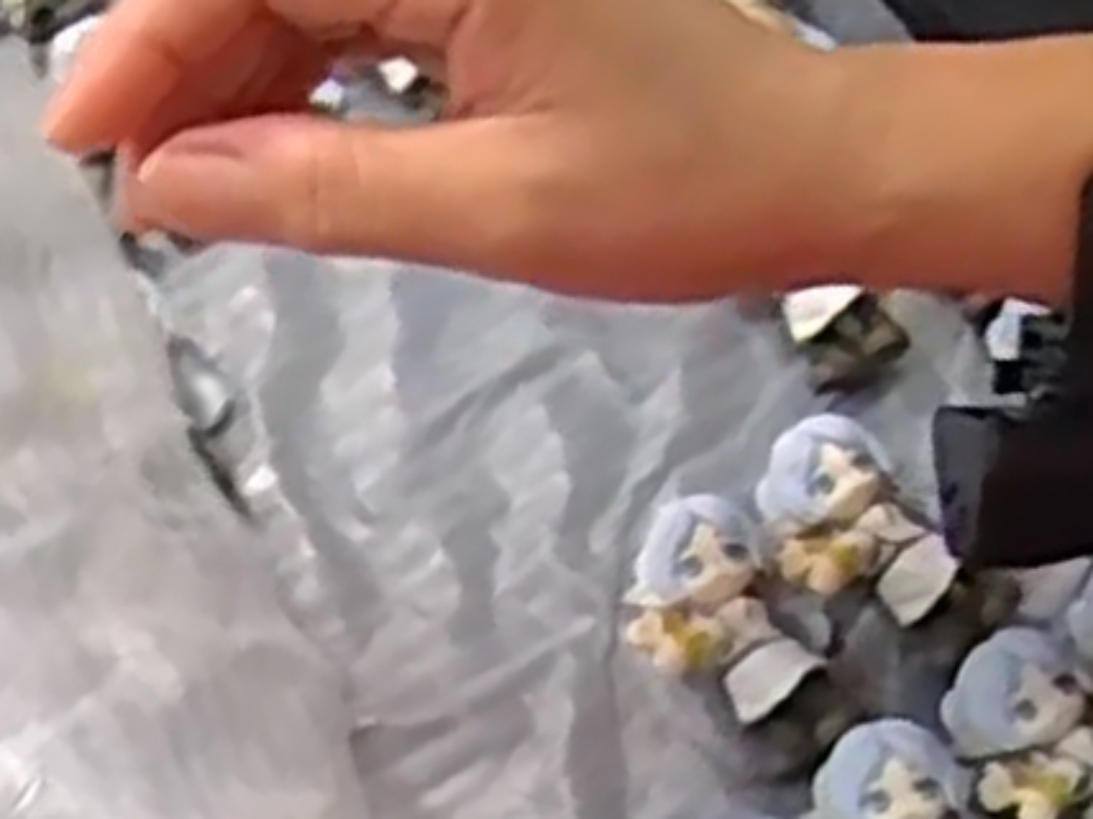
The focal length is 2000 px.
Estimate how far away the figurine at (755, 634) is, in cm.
45.1
